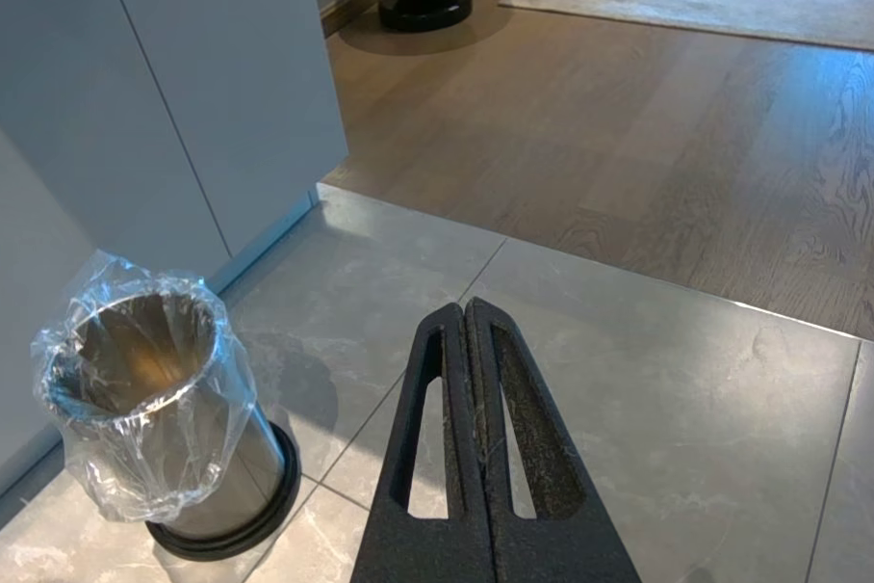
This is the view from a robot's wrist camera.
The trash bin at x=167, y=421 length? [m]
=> 0.401m
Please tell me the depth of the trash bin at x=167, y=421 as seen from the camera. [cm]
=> 63.5cm
